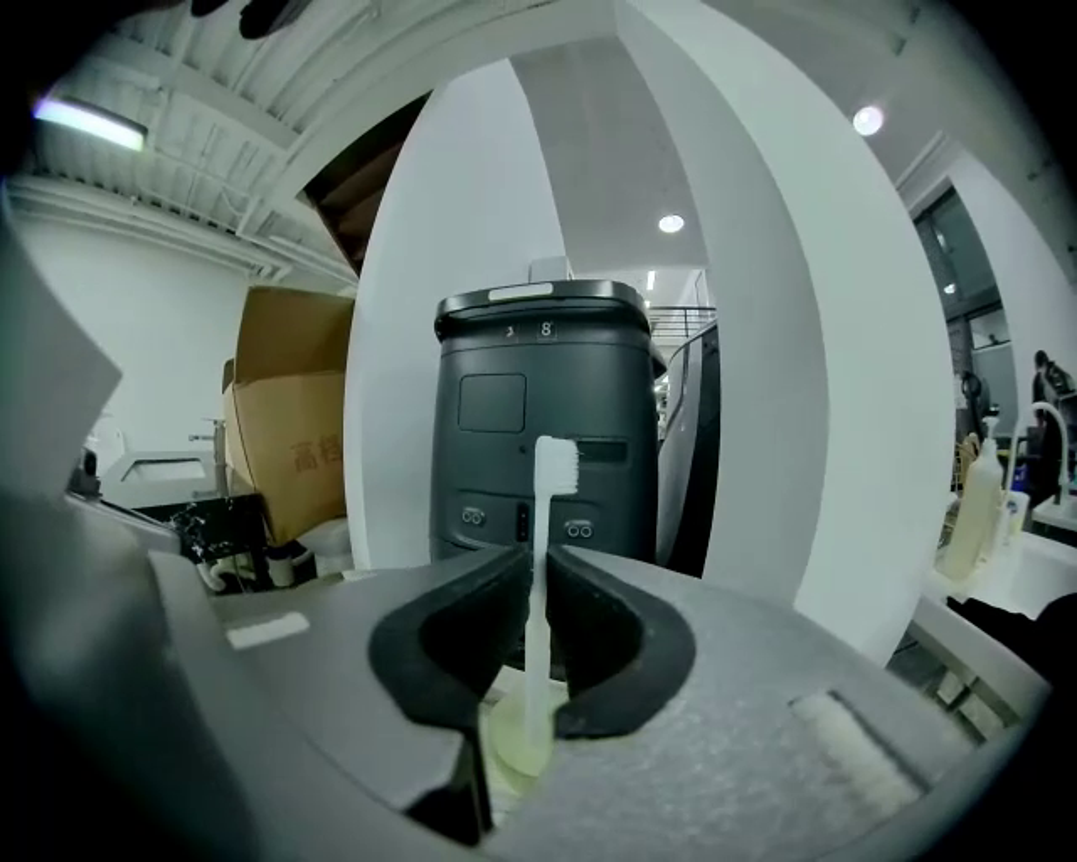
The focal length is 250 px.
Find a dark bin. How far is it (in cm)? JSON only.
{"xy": [559, 361], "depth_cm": 48.9}
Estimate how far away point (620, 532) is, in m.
0.465
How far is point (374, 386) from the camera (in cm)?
58.7
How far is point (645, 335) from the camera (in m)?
0.496
